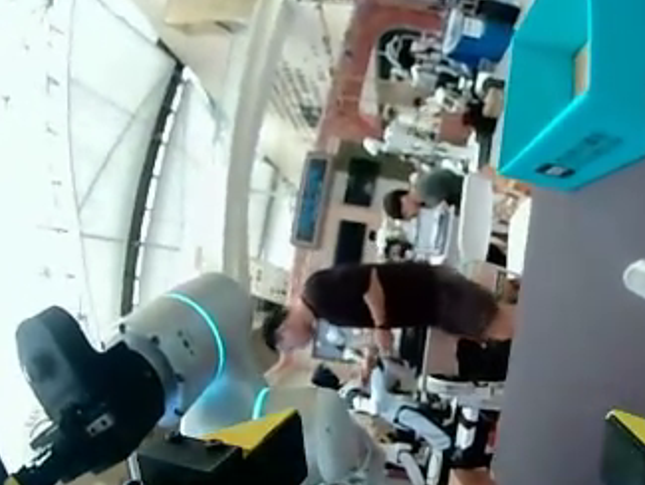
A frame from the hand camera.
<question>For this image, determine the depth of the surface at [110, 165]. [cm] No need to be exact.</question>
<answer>692 centimeters.</answer>
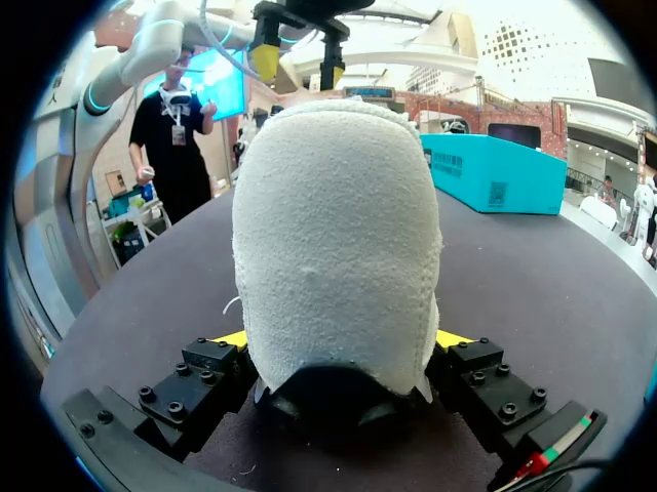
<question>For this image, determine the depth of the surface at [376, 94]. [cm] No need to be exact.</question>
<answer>542 centimeters.</answer>
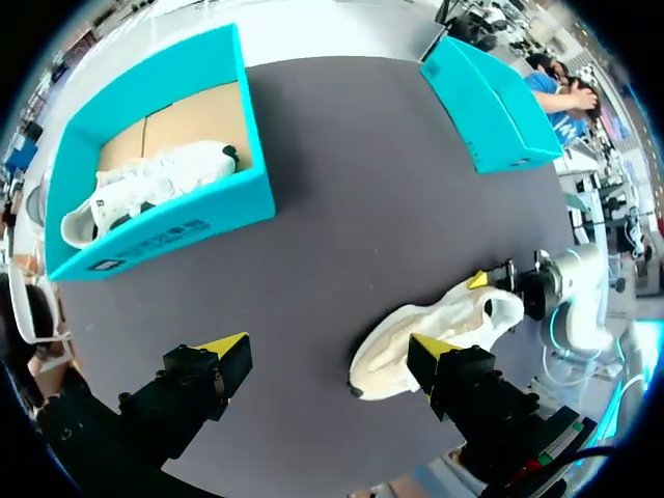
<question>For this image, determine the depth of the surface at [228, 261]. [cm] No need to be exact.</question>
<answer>28 centimeters.</answer>
